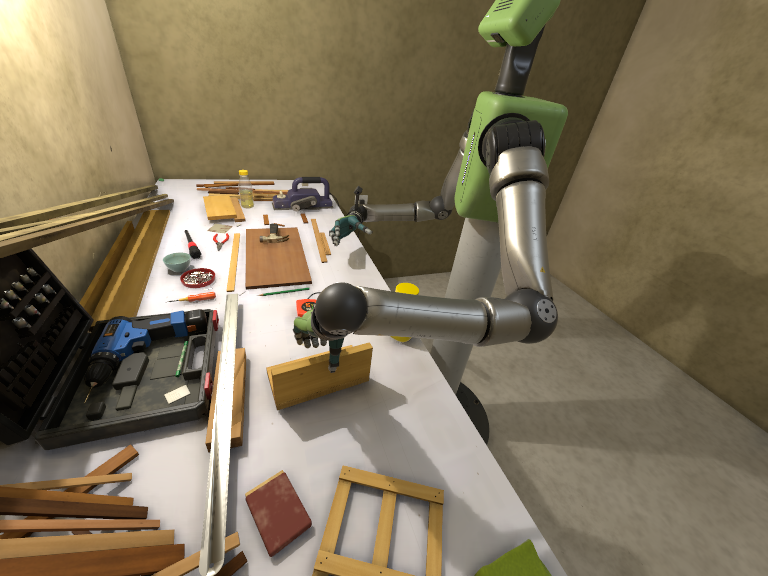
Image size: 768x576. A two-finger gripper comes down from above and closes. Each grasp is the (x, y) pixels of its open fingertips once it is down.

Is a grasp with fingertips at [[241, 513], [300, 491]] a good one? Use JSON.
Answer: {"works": true}

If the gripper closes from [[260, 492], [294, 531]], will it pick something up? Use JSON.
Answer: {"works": false, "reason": "too_narrow"}

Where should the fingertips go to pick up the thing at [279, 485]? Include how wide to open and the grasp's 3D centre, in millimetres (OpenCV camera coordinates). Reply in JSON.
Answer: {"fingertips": [[248, 532], [303, 493]], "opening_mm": 90, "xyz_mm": [-167, 352, 515]}

